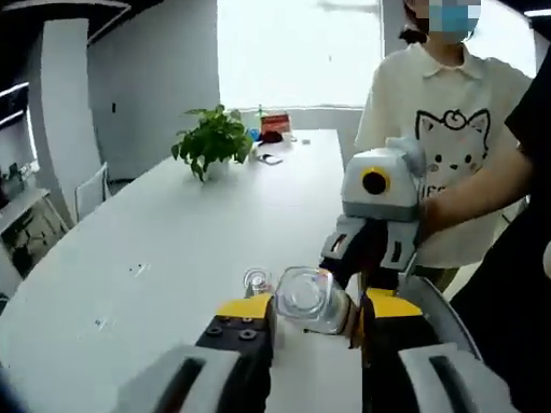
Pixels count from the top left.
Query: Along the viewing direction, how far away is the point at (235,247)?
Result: 0.64 m from the camera.
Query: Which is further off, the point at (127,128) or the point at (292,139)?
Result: I think the point at (127,128).
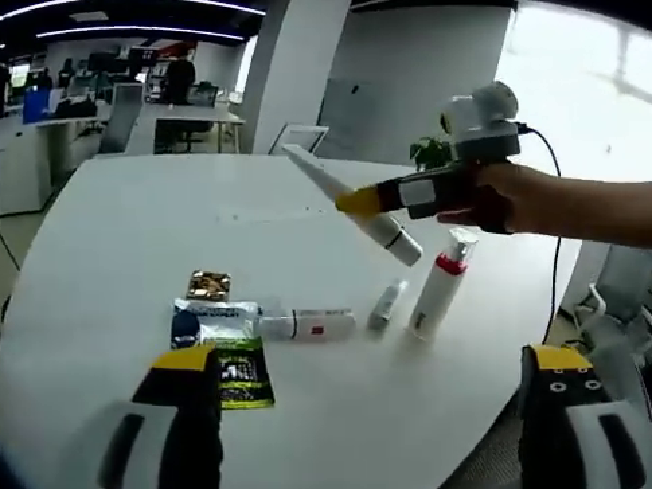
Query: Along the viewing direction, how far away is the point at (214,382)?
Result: 0.09 m from the camera.
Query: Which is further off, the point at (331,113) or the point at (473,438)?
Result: I think the point at (331,113).
